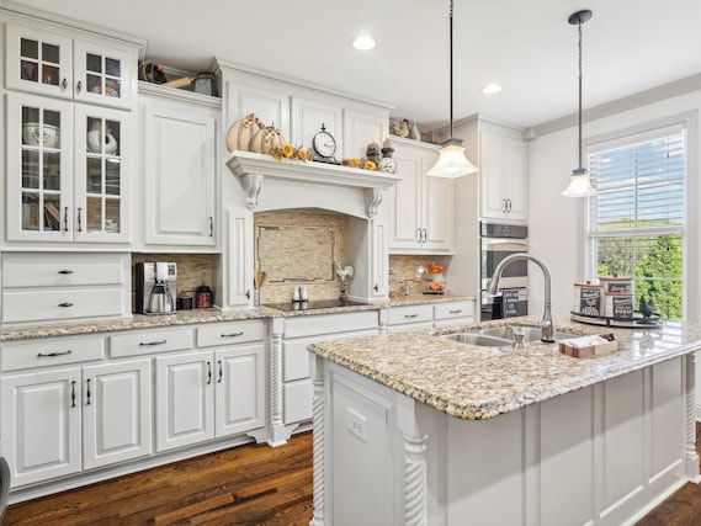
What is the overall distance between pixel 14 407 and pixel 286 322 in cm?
157

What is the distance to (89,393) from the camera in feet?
7.87

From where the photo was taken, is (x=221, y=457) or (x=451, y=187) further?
(x=451, y=187)

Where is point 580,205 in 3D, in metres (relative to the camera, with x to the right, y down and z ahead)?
(2.26, -0.57, 4.06)

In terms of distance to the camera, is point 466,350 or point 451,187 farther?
point 451,187

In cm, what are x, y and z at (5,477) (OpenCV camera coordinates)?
(-102, 64, 124)

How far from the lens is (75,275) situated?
255cm

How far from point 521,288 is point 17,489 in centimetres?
433

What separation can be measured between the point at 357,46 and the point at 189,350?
2298 mm

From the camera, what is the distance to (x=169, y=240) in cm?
288

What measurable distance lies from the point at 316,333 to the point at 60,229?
68.9 inches

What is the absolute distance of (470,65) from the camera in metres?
3.07

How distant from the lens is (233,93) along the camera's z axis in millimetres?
3069

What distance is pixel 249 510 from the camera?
2.18 metres

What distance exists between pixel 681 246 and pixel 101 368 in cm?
437

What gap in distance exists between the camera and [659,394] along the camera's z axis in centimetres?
213

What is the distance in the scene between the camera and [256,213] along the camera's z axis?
3492 mm

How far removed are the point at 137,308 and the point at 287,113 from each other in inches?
72.1

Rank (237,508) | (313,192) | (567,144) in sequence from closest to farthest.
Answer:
(237,508) < (313,192) < (567,144)

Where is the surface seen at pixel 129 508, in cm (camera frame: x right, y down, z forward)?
(-117, 130, 222)

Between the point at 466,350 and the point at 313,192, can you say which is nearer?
the point at 466,350

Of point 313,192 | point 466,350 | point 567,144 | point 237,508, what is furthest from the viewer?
point 567,144

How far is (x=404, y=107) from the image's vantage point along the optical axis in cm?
393
